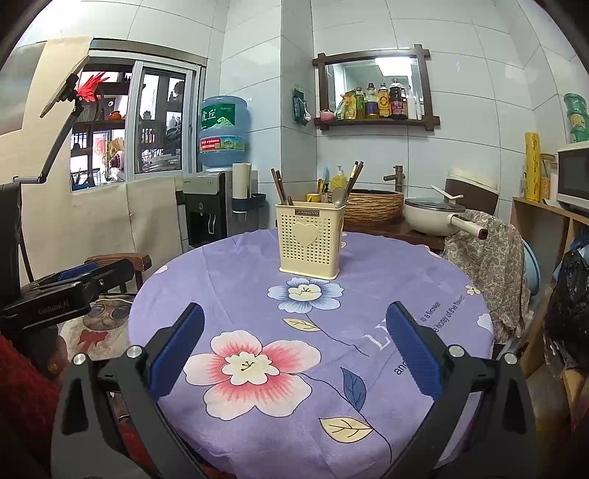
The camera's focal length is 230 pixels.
Q1. Does the gap between the lens and the round table located at (228, 280) exceed 200 millimeters?
[1] Yes
[2] No
A1. [1]

Q2. The cream perforated utensil holder located at (310, 240) is how far from the pan located at (438, 217)?
[1] 389 millimeters
[2] 262 millimeters
[3] 578 millimeters
A2. [3]

Q3. For this image, determine the depth of the cream perforated utensil holder located at (310, 240).
[1] 735 millimeters
[2] 477 millimeters
[3] 1133 millimeters
A3. [2]

Q4. What's the camera depth reading for the pan located at (438, 217)?
[1] 731 millimeters
[2] 355 millimeters
A4. [1]

Q5. How far do you reckon the point at (330, 289) is from the round table located at (228, 280)?
[1] 218 millimeters
[2] 101 millimeters
A5. [1]

